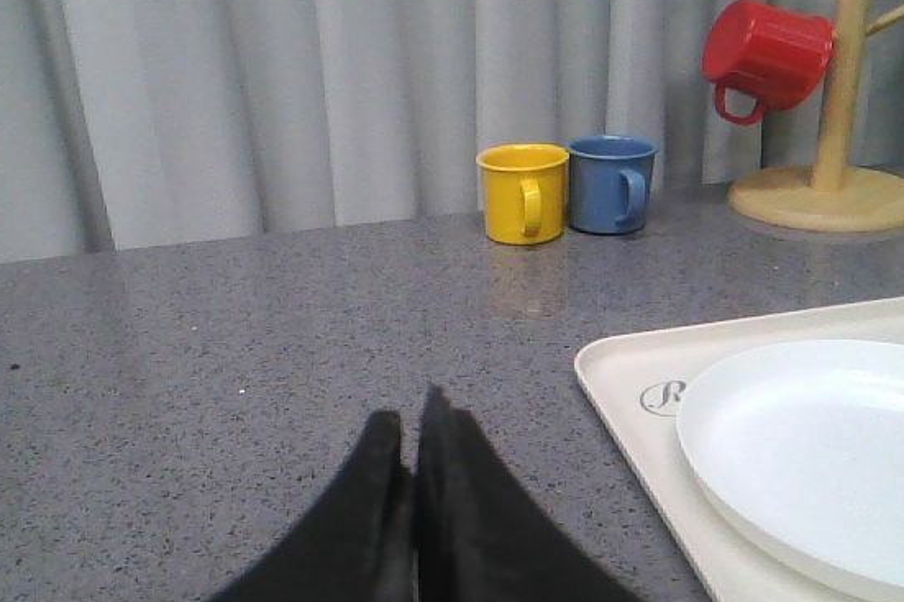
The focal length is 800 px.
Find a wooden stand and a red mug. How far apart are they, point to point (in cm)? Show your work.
Wooden stand: pixel (829, 196), depth ≈ 69.4 cm
Red mug: pixel (768, 53), depth ≈ 61.3 cm
Gap in the image plane ≈ 13.1 cm
Depth gap = 69.4 - 61.3 = 8.1 cm
Total distance = √(gap in the image plane² + depth gap²) = √(13.1² + 8.1²) = 15.4 cm
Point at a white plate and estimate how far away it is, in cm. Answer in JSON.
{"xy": [814, 442], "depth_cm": 39.5}
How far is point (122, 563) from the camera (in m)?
0.35
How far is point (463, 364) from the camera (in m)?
0.50
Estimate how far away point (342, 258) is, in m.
0.68
